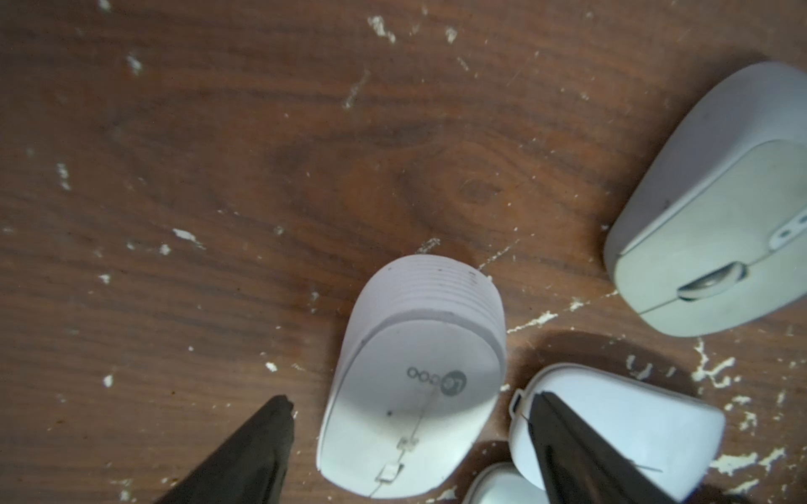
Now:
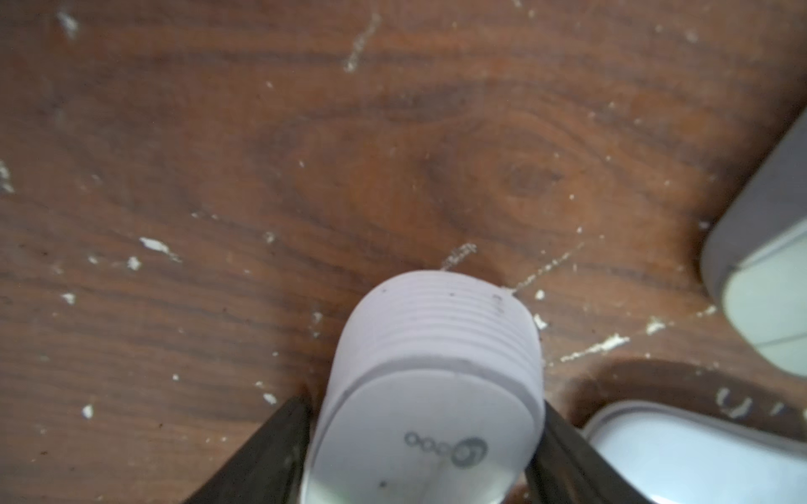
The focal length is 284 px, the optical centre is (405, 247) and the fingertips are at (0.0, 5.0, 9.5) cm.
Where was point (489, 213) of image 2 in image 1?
[449, 215]
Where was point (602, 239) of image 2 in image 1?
[532, 236]
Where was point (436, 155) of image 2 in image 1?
[410, 171]
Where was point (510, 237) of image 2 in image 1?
[465, 234]
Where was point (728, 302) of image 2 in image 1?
[617, 281]
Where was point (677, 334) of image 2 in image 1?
[593, 311]
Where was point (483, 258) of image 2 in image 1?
[446, 250]
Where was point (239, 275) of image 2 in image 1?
[252, 261]
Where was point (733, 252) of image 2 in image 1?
[619, 244]
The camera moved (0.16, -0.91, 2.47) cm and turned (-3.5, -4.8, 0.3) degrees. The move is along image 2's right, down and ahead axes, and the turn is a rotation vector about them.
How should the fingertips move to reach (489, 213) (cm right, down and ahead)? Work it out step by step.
In image 1: (449, 215)
Lens distortion: small
Without the rotation = (449, 215) rotated by (3.5, 4.8, -0.3) degrees = (474, 196)
Disparity in y = 196 - 213 = -17 px
Pixels from centre = 196 - 247 = -51 px
Depth = (focal length * move down - pixels from centre * move ahead) / disparity = (284 * (-0.91) - (-51) * 2.47) / (-17) = (-258.44 - (-125.97)) / (-17) = -132.47 / (-17) = 7.8 cm
Right of the camera = (x - centre x) * depth / focal length = (489 - 405) * 7.8 / 284 = 2.3 cm
Down from the camera = (y - centre y) * depth / focal length = (213 - 247) * 7.8 / 284 = -0.9 cm
Offset = (right, down, depth) - fingertips = (2.3, -0.9, 7.8) - (0.0, 5.0, 9.5) = (2.3, -5.9, -1.7) cm
Would closing now pinch that exact spot? no
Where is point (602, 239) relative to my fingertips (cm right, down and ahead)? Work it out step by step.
In image 1: (532, 236)
Lens distortion: small
Without the rotation = (532, 236) rotated by (3.5, 4.8, -0.3) degrees = (562, 217)
Disparity in x = 562 - 602 = -40 px
Pixels from centre = 562 - 405 = 157 px
Depth = (focal length * move right - pixels from centre * move ahead) / disparity = (284 * 0.16 - 157 * 2.47) / (-40) = (45.44 - 387.79) / (-40) = -342.35 / (-40) = 8.6 cm
Right of the camera = (x - centre x) * depth / focal length = (602 - 405) * 8.6 / 284 = 6.0 cm
Down from the camera = (y - centre y) * depth / focal length = (239 - 247) * 8.6 / 284 = -0.2 cm
Offset = (right, down, depth) - fingertips = (6.0, -0.2, 8.6) - (0.0, 5.0, 9.5) = (6.0, -5.2, -0.9) cm
Would closing now pinch that exact spot? no
